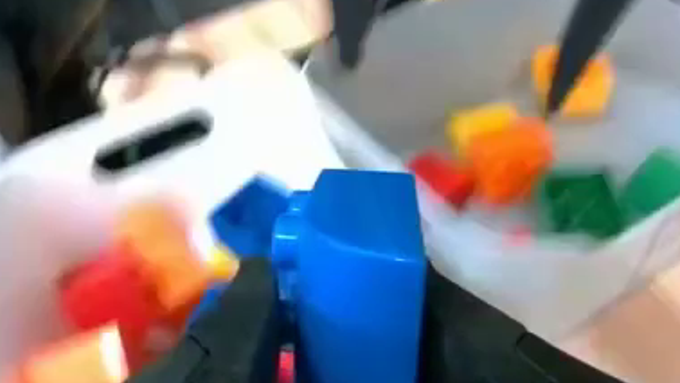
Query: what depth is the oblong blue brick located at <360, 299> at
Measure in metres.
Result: I'd estimate 0.080 metres.
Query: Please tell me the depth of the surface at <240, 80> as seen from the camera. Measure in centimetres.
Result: Its depth is about 25.5 centimetres.
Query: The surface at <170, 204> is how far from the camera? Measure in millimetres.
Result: Depth: 276 millimetres.
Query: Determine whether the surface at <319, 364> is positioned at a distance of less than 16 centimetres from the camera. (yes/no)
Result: Yes
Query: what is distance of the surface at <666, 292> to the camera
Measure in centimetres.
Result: I'd estimate 25.1 centimetres.
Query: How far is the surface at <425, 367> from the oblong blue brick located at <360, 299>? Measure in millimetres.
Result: Estimated: 14 millimetres.
